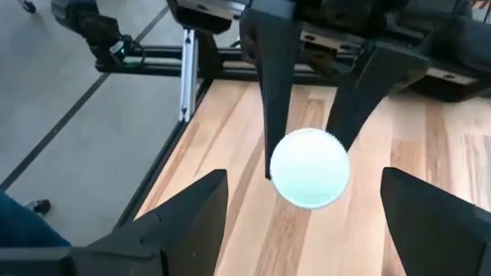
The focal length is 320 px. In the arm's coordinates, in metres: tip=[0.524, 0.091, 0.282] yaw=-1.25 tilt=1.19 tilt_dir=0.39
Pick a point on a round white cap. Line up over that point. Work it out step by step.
Round white cap: pixel (309, 170)
Where the gripper would land: (301, 179)
Error right in the picture ≈ 0.003 m
Error up in the picture ≈ 0.002 m
Picture right, in the arm's axes = (cos(yaw), sin(yaw)) = (cos(-1.25), sin(-1.25)) = (0.315, -0.949)
Picture up, in the arm's axes = (-sin(yaw), cos(yaw)) = (0.949, 0.315)
Move = error right · picture right + error up · picture up = 0.003 · (0.315, -0.949) + 0.002 · (0.949, 0.315) = (0.003, -0.002) m
Goal = tip + move = (0.524, 0.091) + (0.003, -0.002) = (0.527, 0.089) m
Distance to move = √(0.003² + (-0.002)²) = 0.004 m
Lined up to begin with (within 0.02 m)? 0.004 < 0.02, so yes
